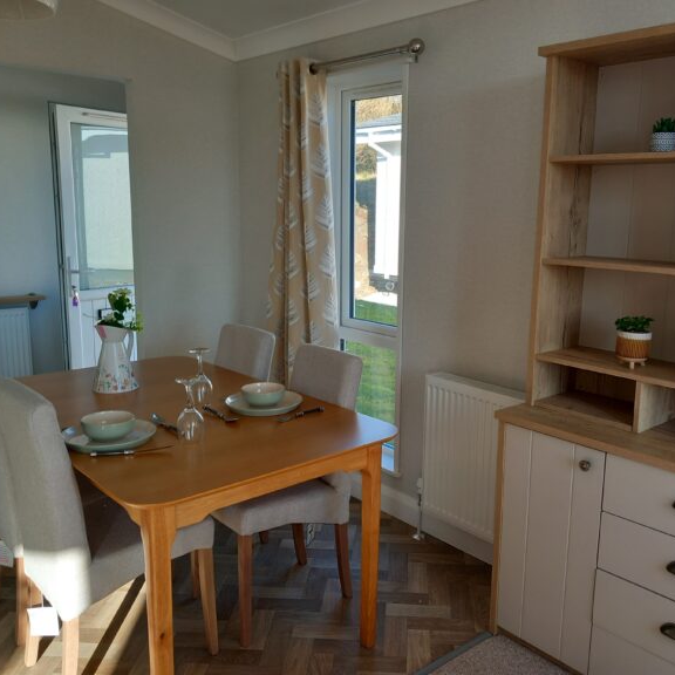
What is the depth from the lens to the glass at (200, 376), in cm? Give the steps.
Edges: (197, 347), (206, 403)
Real size across the line of sight ≈ 20.2 cm
Apparent size = √((206 - 197)² + (403 - 347)²) = 57 px
Focal length ≈ 700 px
Depth = focal length · real size / apparent size = 700 · 20.2 / 57 = 248.1 cm
